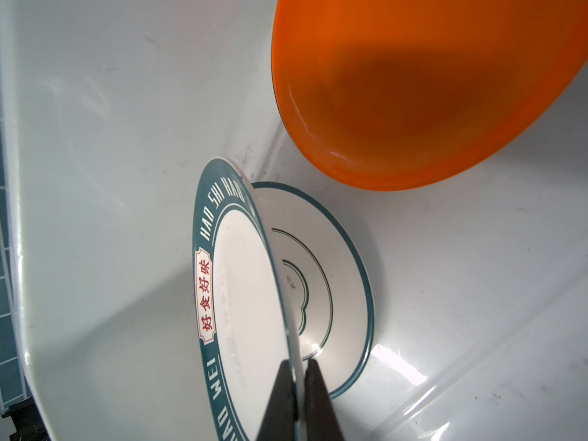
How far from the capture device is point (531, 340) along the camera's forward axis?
0.130m

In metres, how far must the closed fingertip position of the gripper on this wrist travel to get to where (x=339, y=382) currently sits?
0.134

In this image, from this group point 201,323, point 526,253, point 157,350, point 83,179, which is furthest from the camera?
point 157,350

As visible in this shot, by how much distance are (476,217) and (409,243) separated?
0.038 meters

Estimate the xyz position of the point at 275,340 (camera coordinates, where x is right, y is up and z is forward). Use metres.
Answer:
(-0.010, -0.063, 0.137)

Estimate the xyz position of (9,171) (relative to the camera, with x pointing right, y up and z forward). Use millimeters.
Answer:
(-150, 24, 133)

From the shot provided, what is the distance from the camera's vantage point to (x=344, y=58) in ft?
0.486

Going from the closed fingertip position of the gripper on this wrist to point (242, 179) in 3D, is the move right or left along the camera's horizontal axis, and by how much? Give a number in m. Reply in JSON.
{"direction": "left", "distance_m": 0.023}

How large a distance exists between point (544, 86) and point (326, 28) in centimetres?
11.0

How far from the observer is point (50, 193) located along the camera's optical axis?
0.148 meters

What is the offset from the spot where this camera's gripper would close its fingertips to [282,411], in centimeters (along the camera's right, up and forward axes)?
(-0.3, 0.5, -2.5)

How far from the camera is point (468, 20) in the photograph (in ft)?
0.367

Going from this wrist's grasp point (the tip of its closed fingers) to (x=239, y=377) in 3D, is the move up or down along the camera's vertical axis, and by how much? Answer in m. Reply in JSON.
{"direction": "down", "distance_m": 0.049}

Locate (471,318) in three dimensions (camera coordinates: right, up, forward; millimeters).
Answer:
(106, -55, 145)

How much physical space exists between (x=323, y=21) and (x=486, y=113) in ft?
0.336

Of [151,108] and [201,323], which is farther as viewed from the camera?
[201,323]

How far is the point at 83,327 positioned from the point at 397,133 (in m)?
0.283

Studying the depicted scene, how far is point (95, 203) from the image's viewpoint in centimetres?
16.8

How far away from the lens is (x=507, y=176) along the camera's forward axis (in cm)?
12.9

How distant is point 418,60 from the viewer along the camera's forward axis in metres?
0.126

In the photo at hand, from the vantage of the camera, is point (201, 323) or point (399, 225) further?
point (201, 323)

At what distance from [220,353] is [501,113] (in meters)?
0.214

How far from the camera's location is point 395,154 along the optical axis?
134 mm

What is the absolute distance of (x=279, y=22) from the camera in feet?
0.517

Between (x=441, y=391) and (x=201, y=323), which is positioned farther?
(x=201, y=323)

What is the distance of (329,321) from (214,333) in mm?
92

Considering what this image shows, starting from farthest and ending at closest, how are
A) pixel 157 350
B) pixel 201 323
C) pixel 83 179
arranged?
pixel 157 350, pixel 201 323, pixel 83 179
